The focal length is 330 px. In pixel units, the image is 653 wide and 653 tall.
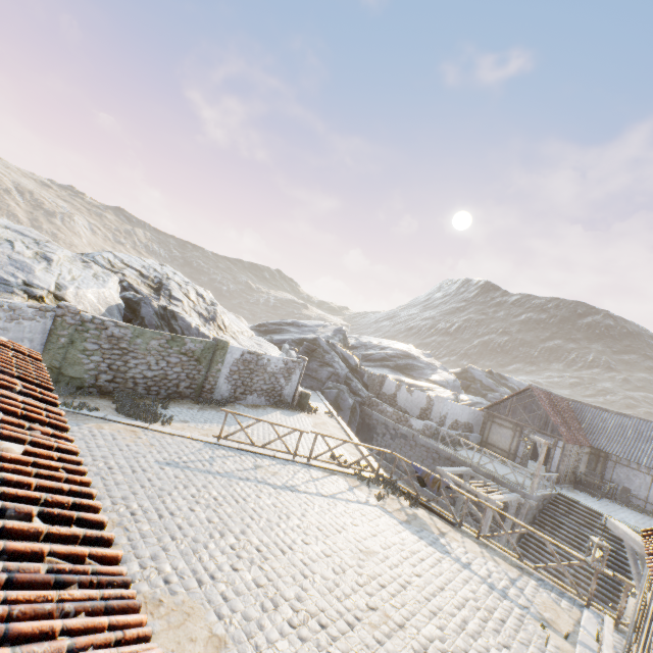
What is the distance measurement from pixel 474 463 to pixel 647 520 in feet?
35.4

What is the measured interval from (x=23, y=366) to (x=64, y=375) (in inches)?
370

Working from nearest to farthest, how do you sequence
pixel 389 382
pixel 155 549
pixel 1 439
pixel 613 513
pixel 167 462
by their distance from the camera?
1. pixel 1 439
2. pixel 155 549
3. pixel 167 462
4. pixel 613 513
5. pixel 389 382

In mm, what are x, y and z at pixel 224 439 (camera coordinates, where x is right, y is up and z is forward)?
(-3722, -4133, 11969)

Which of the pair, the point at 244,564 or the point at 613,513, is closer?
the point at 244,564

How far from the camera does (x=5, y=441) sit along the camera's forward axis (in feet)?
8.86

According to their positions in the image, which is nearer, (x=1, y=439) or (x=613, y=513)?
(x=1, y=439)

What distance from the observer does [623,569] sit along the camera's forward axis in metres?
15.8

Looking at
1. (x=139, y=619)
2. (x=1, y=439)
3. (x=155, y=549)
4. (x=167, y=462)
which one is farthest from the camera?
(x=167, y=462)

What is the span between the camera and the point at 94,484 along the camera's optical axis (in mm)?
7633

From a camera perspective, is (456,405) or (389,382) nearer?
(456,405)

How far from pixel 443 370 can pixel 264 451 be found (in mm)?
34289

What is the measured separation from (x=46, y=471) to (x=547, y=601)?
11.7m

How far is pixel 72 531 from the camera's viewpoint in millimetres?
2094

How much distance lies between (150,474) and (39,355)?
15.3 feet

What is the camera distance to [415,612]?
22.1 feet

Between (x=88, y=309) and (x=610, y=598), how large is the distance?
87.8ft

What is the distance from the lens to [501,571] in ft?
30.4

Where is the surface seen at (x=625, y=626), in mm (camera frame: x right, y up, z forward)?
(7567, -7593, 8250)

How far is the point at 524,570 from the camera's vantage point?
972 centimetres

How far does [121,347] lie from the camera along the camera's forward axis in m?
13.3

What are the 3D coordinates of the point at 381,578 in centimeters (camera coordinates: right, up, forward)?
(125, -575, 747)

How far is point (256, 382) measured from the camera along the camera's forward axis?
1844 cm
